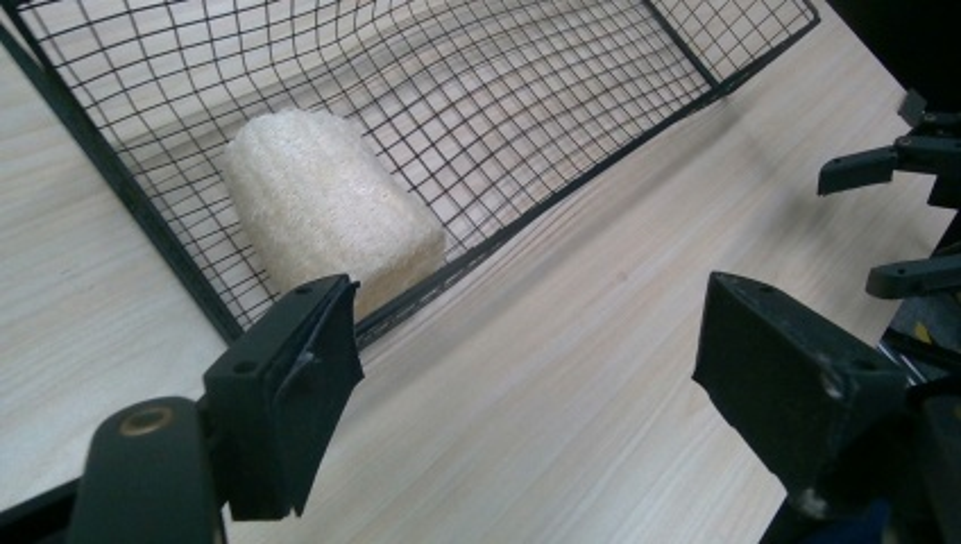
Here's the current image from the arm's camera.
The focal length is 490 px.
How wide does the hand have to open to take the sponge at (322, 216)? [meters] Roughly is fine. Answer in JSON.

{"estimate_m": 0.06}

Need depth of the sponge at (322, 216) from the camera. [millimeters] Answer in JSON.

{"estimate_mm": 169}

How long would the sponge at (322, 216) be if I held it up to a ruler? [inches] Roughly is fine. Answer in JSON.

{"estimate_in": 3}

